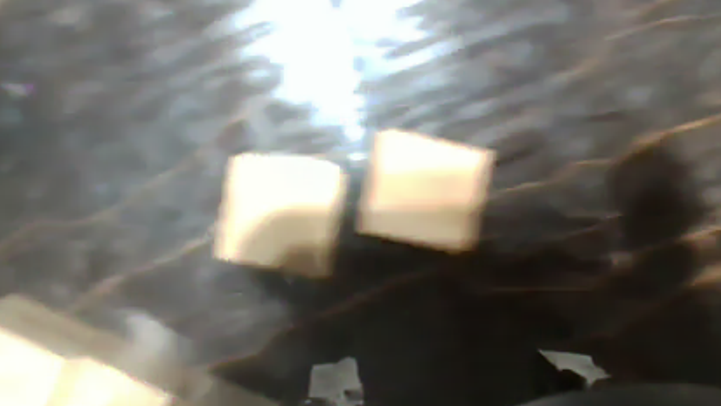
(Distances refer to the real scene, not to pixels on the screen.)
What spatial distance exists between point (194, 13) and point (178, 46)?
1.1 cm

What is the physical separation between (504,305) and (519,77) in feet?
0.224

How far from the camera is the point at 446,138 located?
237mm

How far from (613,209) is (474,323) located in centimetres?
5.3

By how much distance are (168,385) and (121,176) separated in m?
0.064

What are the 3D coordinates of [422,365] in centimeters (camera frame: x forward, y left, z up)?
(24.0, -1.9, -4.9)

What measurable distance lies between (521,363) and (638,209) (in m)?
0.057

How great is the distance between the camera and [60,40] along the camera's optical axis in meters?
0.229

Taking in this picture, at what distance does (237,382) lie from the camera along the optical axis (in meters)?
0.237

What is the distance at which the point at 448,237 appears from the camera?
23.8 cm

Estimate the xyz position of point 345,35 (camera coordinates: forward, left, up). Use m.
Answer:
(0.234, 0.004, 0.050)

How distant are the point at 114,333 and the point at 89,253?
2.5 centimetres

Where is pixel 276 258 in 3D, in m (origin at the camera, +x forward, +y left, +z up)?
(0.236, 0.025, -0.017)

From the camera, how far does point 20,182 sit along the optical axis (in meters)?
0.230

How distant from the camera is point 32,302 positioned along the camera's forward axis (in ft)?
0.761

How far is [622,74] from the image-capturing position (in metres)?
0.239

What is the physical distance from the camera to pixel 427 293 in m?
0.239

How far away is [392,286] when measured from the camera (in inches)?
9.38
